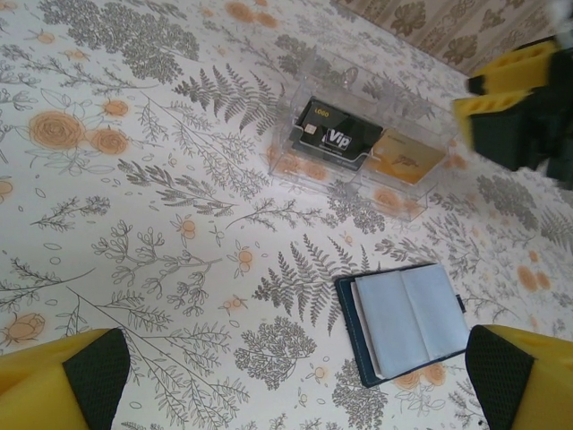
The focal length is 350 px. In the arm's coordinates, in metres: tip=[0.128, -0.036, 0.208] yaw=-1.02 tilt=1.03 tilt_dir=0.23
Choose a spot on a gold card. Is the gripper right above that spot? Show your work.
Gold card: pixel (400, 157)
Spot straight below the gripper: (167, 383)
Gap right in the image ~ 0.217 m
Gap up in the image ~ 0.238 m
Image right, in the arm's axes = (cos(yaw), sin(yaw)) = (cos(-1.02), sin(-1.02)) = (0.523, -0.852)
Image up, in the arm's axes = (-sin(yaw), cos(yaw)) = (0.852, 0.523)
Move = gap right * image right + gap up * image up = 0.217 * (0.523, -0.852) + 0.238 * (0.852, 0.523) = (0.316, -0.060) m
New position = tip + move = (0.128, -0.036) + (0.316, -0.060) = (0.444, -0.096) m
Length of the move = sqrt(0.316**2 + (-0.060)**2) = 0.322 m
Lined up (within 0.02 m)? 0.322 >= 0.02, so no
